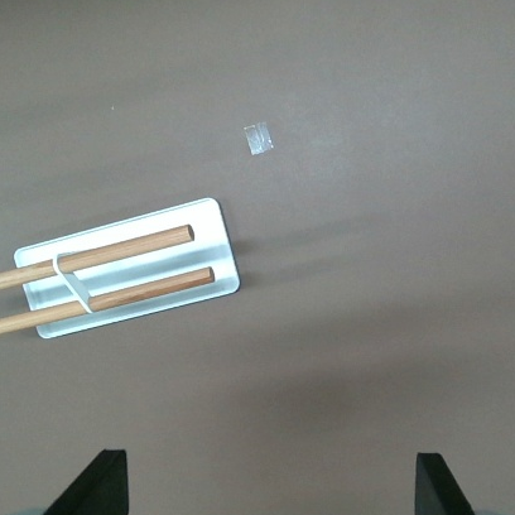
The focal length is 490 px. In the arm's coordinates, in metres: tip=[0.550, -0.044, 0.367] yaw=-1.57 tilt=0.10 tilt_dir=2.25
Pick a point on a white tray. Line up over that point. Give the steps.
White tray: pixel (208, 251)
Where the gripper would land: (321, 282)
Error right in the image ≈ -0.120 m
Error up in the image ≈ 0.036 m
Image right, in the arm's axes = (cos(yaw), sin(yaw)) = (cos(-1.57), sin(-1.57)) = (0.001, -1.000)
Image up, in the arm's axes = (-sin(yaw), cos(yaw)) = (1.000, 0.001)
Move = error right * image right + error up * image up = -0.120 * (0.001, -1.000) + 0.036 * (1.000, 0.001) = (0.036, 0.120) m
New position = tip + move = (0.550, -0.044) + (0.036, 0.120) = (0.586, 0.076) m
Length of the move = sqrt(0.036^2 + 0.120^2) = 0.125 m
Lined up to begin with (within 0.02 m)? 0.125 >= 0.02, so no
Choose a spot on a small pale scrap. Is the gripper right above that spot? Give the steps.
Small pale scrap: pixel (259, 139)
Where the gripper would land: (321, 282)
Error right in the image ≈ -0.063 m
Error up in the image ≈ 0.153 m
Image right, in the arm's axes = (cos(yaw), sin(yaw)) = (cos(-1.57), sin(-1.57)) = (0.001, -1.000)
Image up, in the arm's axes = (-sin(yaw), cos(yaw)) = (1.000, 0.001)
Move = error right * image right + error up * image up = -0.063 * (0.001, -1.000) + 0.153 * (1.000, 0.001) = (0.153, 0.063) m
New position = tip + move = (0.550, -0.044) + (0.153, 0.063) = (0.703, 0.019) m
Length of the move = sqrt(0.153^2 + 0.063^2) = 0.165 m
Lined up (within 0.02 m)? 0.165 >= 0.02, so no
